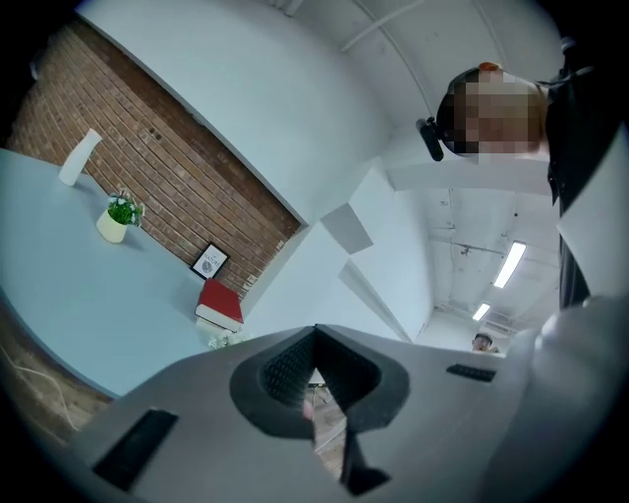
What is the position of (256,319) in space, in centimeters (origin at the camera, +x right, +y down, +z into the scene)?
(-35.7, 42.5, 83.4)

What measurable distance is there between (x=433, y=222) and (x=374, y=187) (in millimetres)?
2065

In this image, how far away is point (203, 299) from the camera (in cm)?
44.2

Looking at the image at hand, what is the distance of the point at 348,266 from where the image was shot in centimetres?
148.0

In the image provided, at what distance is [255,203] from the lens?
903mm

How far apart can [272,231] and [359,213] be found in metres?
0.60

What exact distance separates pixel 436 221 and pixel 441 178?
1.81 m

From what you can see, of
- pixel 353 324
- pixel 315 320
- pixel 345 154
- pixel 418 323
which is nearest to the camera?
pixel 345 154

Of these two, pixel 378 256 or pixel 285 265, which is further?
pixel 378 256

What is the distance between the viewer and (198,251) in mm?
761

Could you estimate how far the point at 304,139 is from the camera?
845 millimetres

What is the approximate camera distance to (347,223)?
38.02 inches

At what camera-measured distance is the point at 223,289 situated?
0.64 meters

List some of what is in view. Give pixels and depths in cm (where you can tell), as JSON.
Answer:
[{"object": "small potted plant", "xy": [120, 219]}, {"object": "red book", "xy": [217, 306], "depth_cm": 47.4}]

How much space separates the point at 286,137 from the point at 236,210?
56.2 centimetres

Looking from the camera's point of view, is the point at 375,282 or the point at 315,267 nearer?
the point at 315,267

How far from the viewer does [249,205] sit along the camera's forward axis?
2.901 ft

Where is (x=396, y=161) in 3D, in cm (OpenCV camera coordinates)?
(67.3, -73.2, 100.1)
